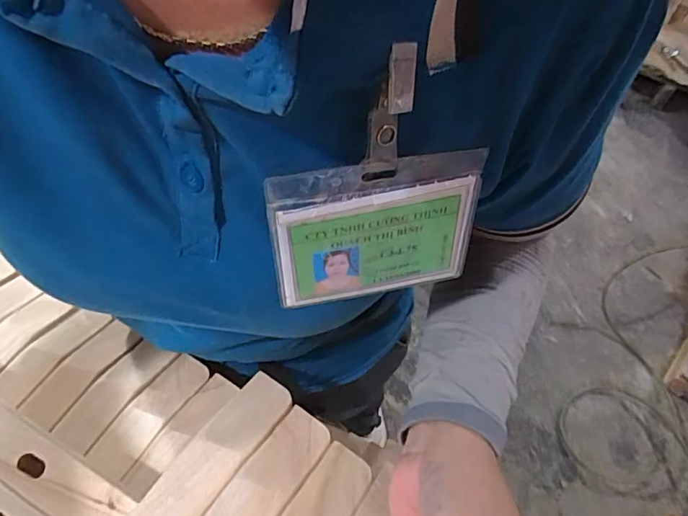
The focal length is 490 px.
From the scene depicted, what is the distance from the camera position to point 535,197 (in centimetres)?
26.7

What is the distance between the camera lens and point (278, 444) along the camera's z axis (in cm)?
29.6

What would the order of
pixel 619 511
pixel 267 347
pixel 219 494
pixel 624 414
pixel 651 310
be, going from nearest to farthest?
pixel 219 494
pixel 267 347
pixel 619 511
pixel 624 414
pixel 651 310

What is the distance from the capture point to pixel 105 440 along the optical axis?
0.361 meters

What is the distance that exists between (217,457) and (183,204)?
0.152 metres

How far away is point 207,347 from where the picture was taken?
36.1 cm

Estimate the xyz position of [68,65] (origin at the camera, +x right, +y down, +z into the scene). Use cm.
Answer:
(-10.7, -7.5, 18.8)

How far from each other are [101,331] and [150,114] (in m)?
0.270

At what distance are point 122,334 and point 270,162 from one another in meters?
0.272

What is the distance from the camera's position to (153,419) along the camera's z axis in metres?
0.368

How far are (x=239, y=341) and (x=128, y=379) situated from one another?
0.349 feet

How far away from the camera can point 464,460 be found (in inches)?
9.34

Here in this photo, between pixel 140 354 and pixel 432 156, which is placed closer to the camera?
pixel 432 156

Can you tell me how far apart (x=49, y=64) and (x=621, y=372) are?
1480mm

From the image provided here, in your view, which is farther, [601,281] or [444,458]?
[601,281]

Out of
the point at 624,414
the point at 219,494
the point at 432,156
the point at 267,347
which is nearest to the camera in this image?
the point at 432,156

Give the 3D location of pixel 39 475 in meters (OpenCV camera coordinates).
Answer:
(-0.196, 0.140, 0.313)

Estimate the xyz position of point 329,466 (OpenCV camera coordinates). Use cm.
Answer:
(-0.8, 12.6, 29.3)

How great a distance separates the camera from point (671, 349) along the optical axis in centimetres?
132.4

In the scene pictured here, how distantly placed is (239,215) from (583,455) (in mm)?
1317

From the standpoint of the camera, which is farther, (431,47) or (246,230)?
(246,230)

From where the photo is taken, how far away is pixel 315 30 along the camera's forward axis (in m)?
0.161

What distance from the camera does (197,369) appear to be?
1.325ft
